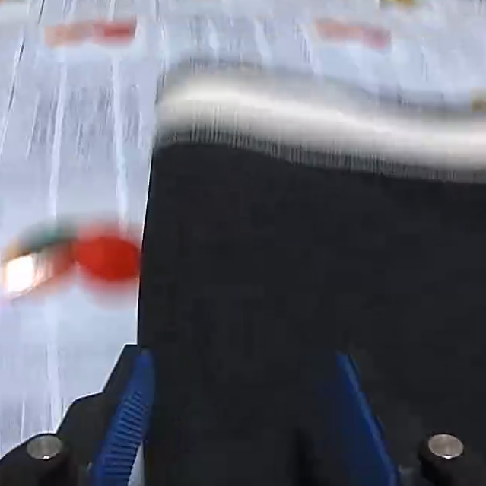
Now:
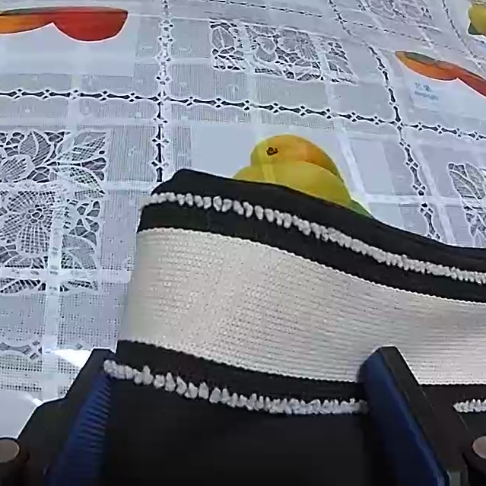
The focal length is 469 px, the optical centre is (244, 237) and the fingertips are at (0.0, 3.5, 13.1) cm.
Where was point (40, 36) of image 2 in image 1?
[86, 43]
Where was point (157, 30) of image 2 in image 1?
[156, 33]
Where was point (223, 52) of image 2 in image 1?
[198, 40]
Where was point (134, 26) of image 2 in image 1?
[141, 32]
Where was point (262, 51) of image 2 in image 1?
[221, 35]
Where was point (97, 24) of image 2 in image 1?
[119, 35]
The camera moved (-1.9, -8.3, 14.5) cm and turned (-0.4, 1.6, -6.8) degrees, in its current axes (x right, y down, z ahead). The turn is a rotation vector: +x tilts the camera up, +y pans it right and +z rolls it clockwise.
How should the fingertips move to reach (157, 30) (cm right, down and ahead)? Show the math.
Match in image 1: (156, 33)
Lens distortion: too large to triangulate
Depth by eye ≈ 22.7 cm
Right of the camera ≈ -4.6 cm
Down from the camera ≈ -11.0 cm
Offset = (right, down, depth) − fingertips = (-4.6, -11.0, 22.7) − (0.0, 3.5, 13.1) = (-4.6, -14.5, 9.6) cm
If I closed now, would that point be between the fingertips? no
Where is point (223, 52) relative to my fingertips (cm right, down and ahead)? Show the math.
Match in image 1: (198, 40)
Lens distortion: too large to triangulate
Depth by eye ≈ 23.0 cm
Right of the camera ≈ -1.1 cm
Down from the camera ≈ -9.6 cm
Offset = (right, down, depth) − fingertips = (-1.1, -9.6, 23.0) − (0.0, 3.5, 13.1) = (-1.1, -13.1, 9.9) cm
If I closed now, would that point be between the fingertips? no
